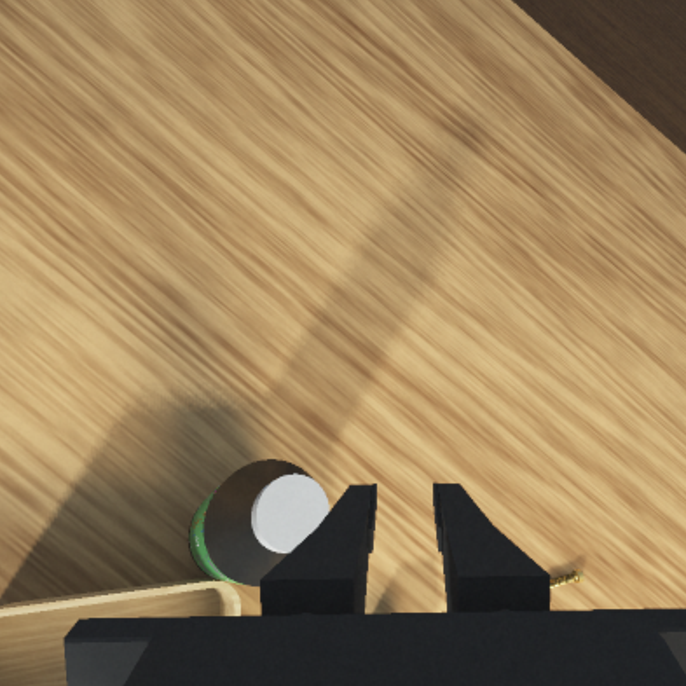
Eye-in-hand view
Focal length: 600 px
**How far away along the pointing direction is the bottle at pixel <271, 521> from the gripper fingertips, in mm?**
about 64 millimetres

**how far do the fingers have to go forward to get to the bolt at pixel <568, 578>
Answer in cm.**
about 27.0 centimetres

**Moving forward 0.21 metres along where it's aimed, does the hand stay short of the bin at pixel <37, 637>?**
nope

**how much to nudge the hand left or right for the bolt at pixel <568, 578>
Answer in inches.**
right by 5.0 inches

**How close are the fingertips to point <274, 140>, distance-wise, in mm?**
about 421 millimetres

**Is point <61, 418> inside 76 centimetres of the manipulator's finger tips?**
yep

